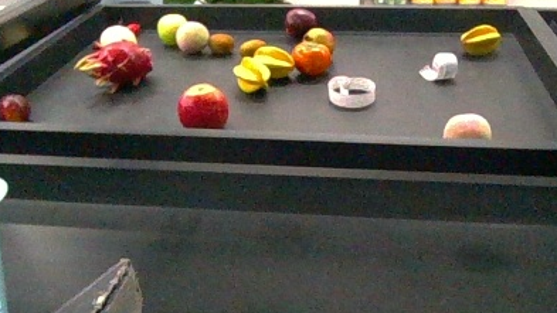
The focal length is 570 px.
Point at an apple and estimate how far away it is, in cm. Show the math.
Position in the image: (201, 104)
Edge pixels: (177, 106), (228, 106)
Span in pixels = 228 - 177 = 51 px
Real span ~ 9.6 cm
Depth = focal length * real span / span in pixels = 570 * 9.6 / 51 = 107.3 cm
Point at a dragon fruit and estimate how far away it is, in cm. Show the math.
Position in the image: (119, 63)
Edge pixels: (89, 74), (150, 56)
Span in pixels = sqrt((150 - 89)**2 + (74 - 56)**2) = 64 px
Real span ~ 13.9 cm
Depth = focal length * real span / span in pixels = 570 * 13.9 / 64 = 123.8 cm
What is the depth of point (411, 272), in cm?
73.5
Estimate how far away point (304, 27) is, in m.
1.512
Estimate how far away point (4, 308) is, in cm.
63.0
